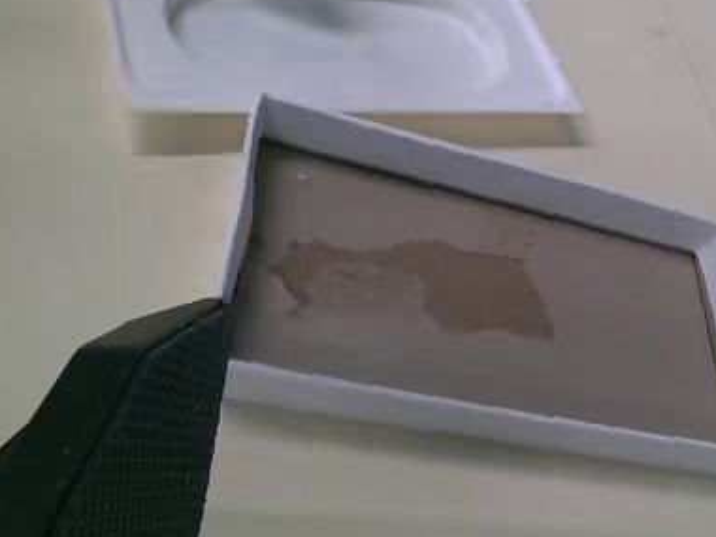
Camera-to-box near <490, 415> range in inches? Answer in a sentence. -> It's about 8.1in away.
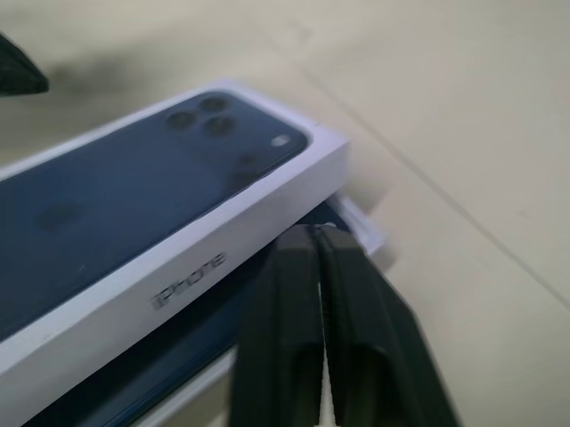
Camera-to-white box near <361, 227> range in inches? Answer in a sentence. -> It's about 6.7in away.
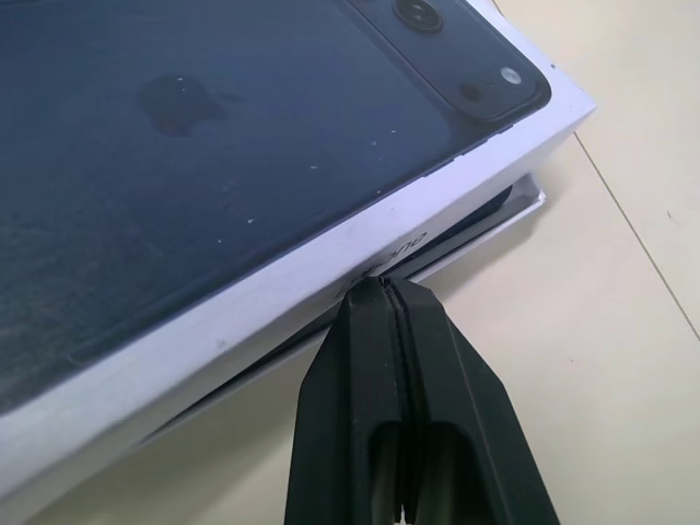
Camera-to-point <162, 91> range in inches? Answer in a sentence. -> It's about 3.5in away.
